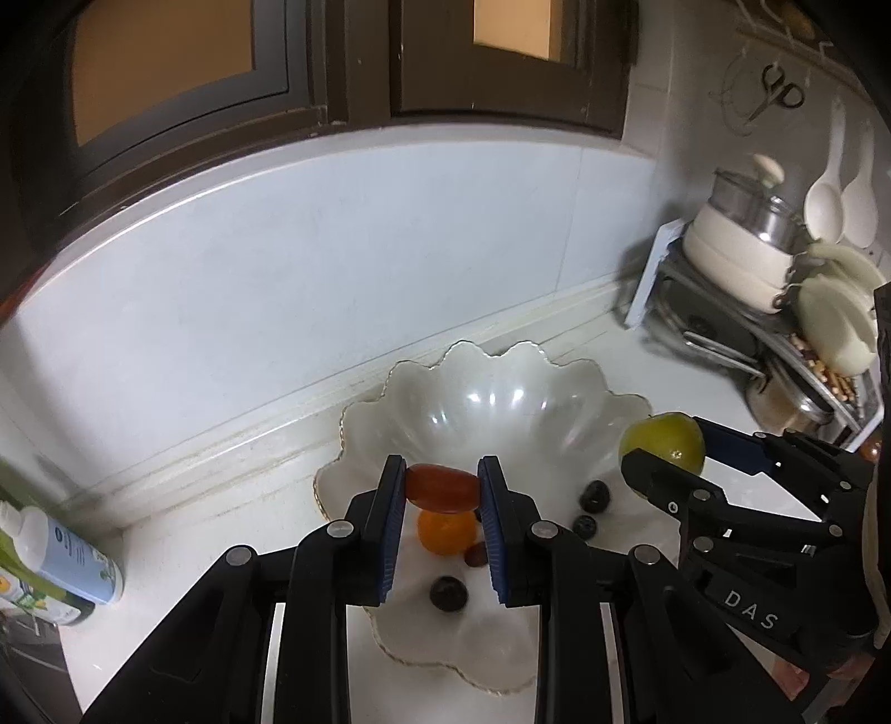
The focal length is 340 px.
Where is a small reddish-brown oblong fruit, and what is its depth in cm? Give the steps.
Pixel: (437, 488)
Opposite edges: (439, 512), (446, 466)
Size in pixels = sqrt((446 - 439)**2 + (512 - 466)**2) = 47 px
Real size ~ 1.7 cm
Depth = focal length * real size / size in pixels = 340 * 1.7 / 47 = 12.3 cm
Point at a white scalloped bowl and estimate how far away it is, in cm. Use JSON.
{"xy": [552, 423], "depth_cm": 31.2}
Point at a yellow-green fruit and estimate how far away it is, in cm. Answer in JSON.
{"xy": [672, 436], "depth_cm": 13.4}
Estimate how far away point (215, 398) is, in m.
0.238
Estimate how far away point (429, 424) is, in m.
0.304
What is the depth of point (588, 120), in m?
0.318
